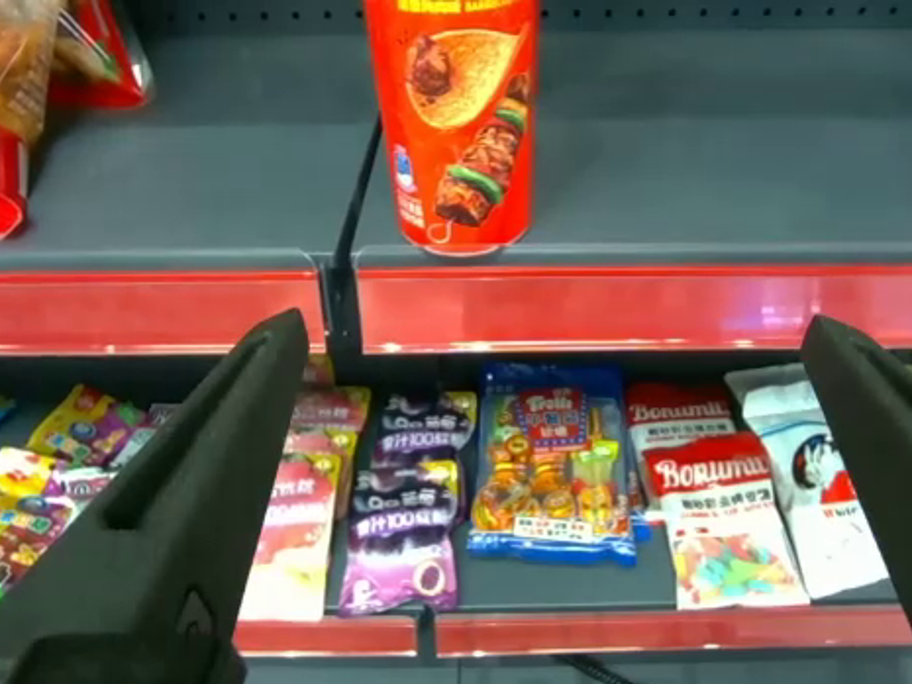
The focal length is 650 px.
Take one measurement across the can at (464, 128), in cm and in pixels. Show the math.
True size ~ 6.0 cm
Edges: (385, 128), (532, 128)
Size in pixels = 532 - 385 = 147 px
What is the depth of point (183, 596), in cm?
7.8
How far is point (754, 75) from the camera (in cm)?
43.7
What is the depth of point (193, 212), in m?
0.324
